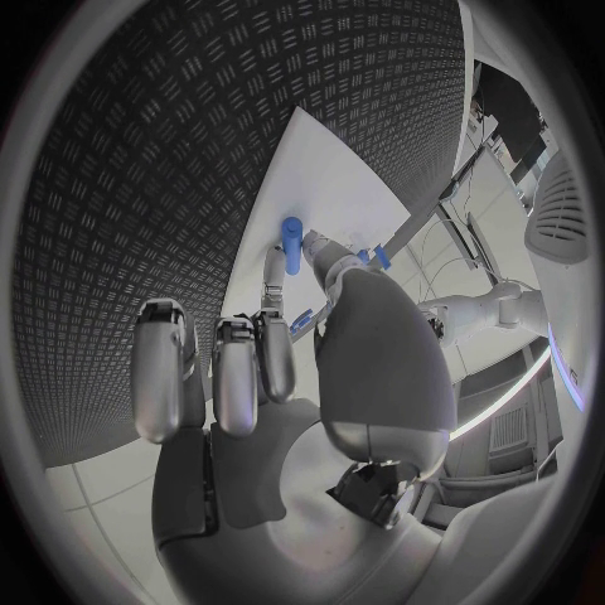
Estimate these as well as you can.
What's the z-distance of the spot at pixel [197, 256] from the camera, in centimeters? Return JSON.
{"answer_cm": 8.7}

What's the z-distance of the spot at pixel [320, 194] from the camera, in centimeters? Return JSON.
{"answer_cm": 10.6}

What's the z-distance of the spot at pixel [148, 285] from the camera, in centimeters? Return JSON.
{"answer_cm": 7.4}

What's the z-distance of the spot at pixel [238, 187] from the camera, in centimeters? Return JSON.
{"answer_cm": 7.2}

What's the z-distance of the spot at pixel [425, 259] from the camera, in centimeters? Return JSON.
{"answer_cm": 116.2}

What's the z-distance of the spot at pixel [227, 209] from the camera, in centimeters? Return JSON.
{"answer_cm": 7.8}

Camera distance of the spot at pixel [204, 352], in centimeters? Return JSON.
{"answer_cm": 20.1}

